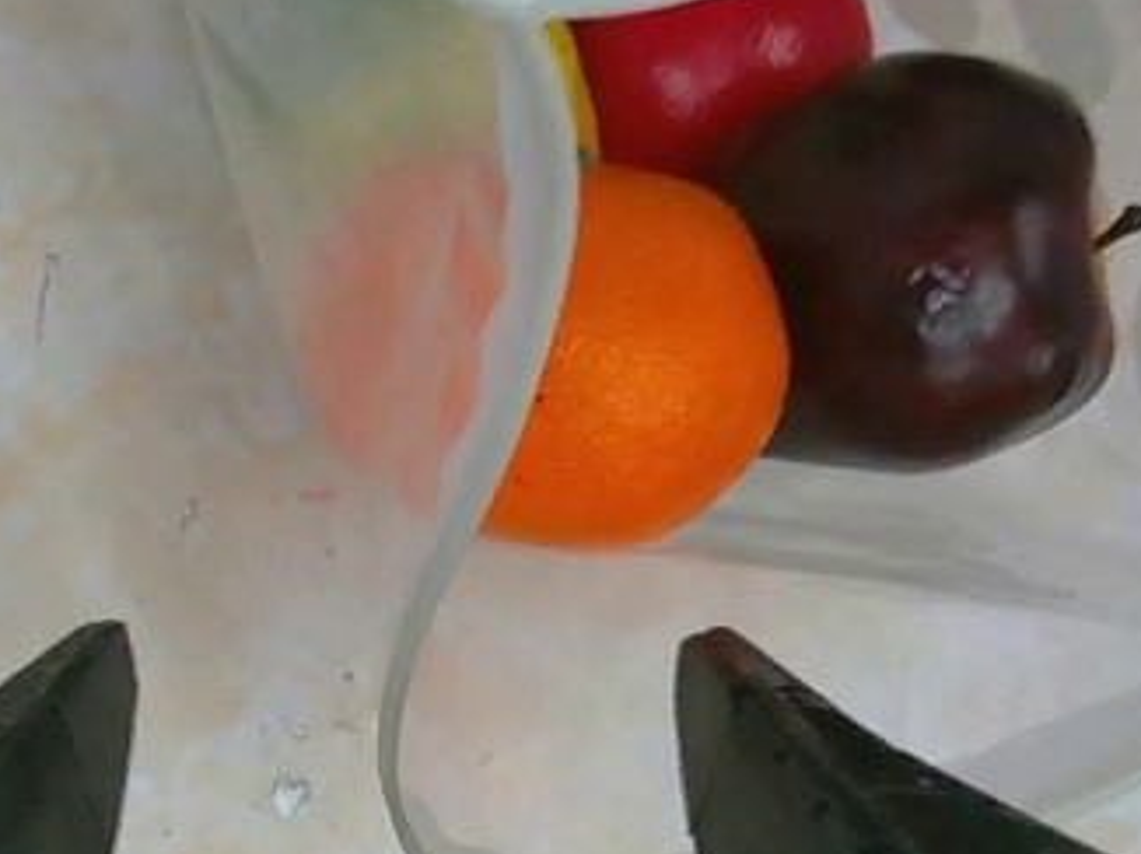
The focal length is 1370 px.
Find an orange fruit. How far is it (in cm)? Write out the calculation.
Location: (656, 407)
Edge pixels: (611, 545), (711, 195)
Span in pixels = √((711 - 611)² + (545 - 195)²) = 364 px
Real span ≈ 5.8 cm
Depth = focal length · real span / span in pixels = 1370 · 5.8 / 364 = 21.8 cm
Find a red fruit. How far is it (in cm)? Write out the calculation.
Location: (698, 75)
Edge pixels: (595, 113), (869, 40)
Span in pixels = √((869 - 595)² + (113 - 40)²) = 284 px
Real span ≈ 5.3 cm
Depth = focal length · real span / span in pixels = 1370 · 5.3 / 284 = 25.6 cm
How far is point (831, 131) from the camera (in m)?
0.223
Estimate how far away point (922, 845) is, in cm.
8.7
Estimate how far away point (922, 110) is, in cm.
21.8
